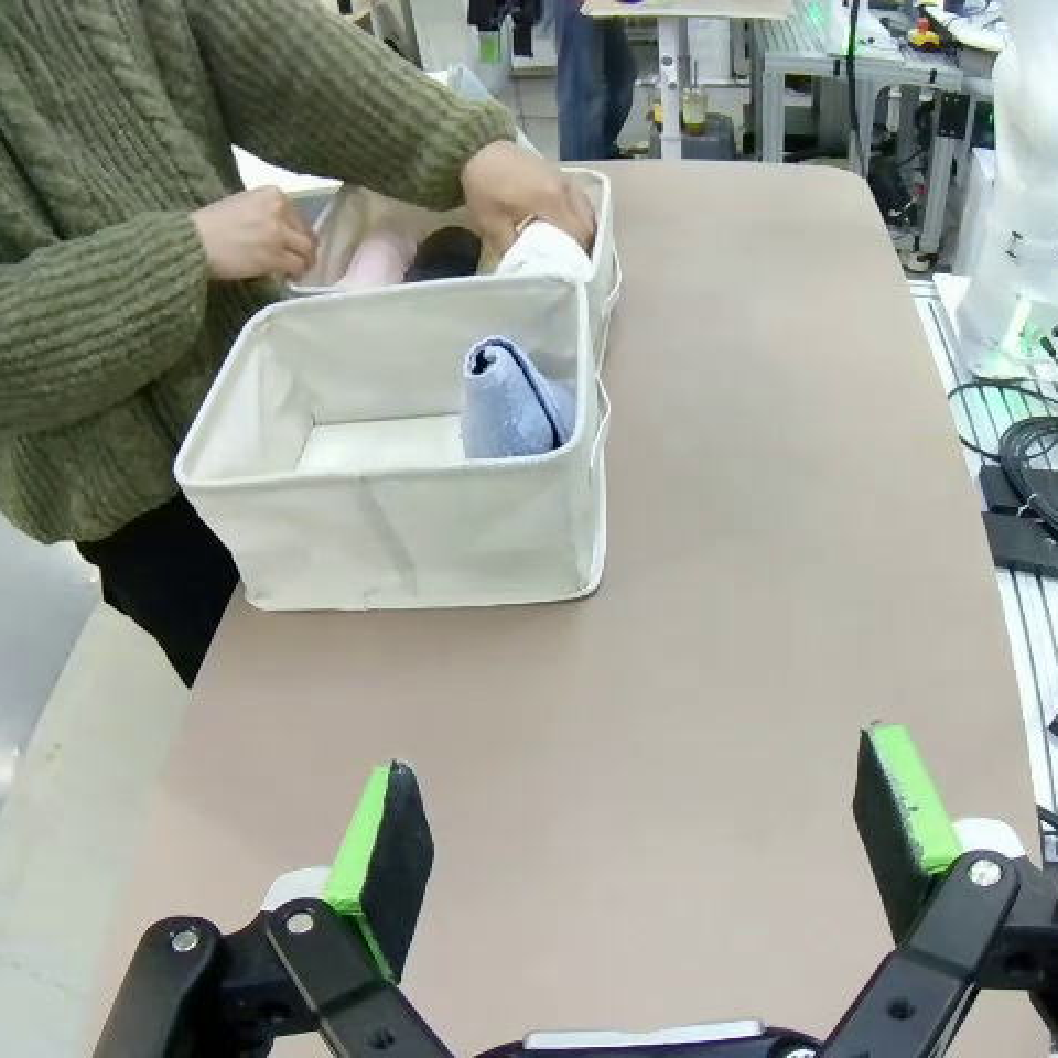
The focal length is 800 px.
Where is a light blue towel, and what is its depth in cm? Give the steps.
Pixel: (516, 413)
Edge pixels: (517, 349), (517, 455)
Size in the image = 455 - 349 = 106 px
True size ≈ 6.6 cm
Distance from the camera = focal length · true size / size in the image = 800 · 6.6 / 106 = 49.8 cm
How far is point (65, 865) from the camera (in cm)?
135.6
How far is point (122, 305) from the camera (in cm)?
47.5
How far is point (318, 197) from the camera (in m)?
1.163
